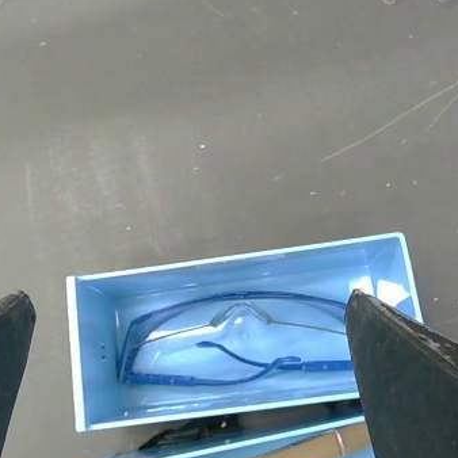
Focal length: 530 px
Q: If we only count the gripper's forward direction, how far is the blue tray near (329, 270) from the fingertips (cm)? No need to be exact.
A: Roughly 11 centimetres
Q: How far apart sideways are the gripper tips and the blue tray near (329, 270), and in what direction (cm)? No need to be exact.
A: Right by 8 centimetres
